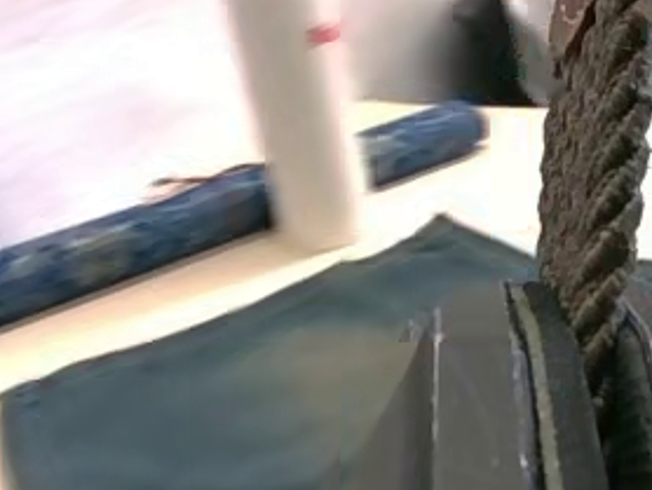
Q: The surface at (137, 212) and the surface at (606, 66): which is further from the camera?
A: surface at (137, 212)
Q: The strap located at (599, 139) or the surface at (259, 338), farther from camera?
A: surface at (259, 338)
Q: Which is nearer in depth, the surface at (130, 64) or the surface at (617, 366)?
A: surface at (617, 366)
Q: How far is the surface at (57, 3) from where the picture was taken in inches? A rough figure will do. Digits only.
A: 26
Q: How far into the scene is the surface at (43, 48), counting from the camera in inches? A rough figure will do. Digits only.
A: 26
